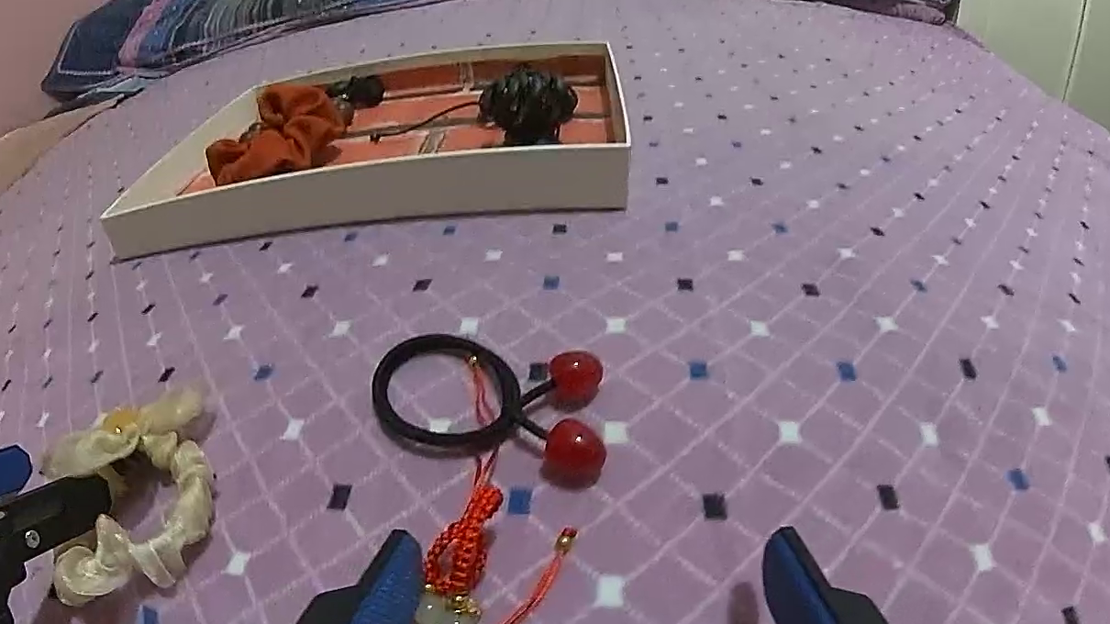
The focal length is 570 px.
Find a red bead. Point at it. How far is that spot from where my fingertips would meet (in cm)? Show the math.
Where the fingertips would meet: at (590, 549), depth: about 12.9 cm
Red bead: at (574, 457), depth: about 14.9 cm
Ahead = object depth - fingertip depth = 14.9 - 12.9 = 2.0 cm
Right of the fingertips: about -0.4 cm
Down from the fingertips: about -2.0 cm
Total distance = sqrt(ahead^2 + right^2 + down^2) = sqrt(2.0^2 + (-0.4)^2 + (-2.0)^2) = 2.9 cm
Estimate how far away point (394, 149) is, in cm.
33.2
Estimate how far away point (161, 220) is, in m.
0.253
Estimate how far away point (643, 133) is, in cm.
33.8
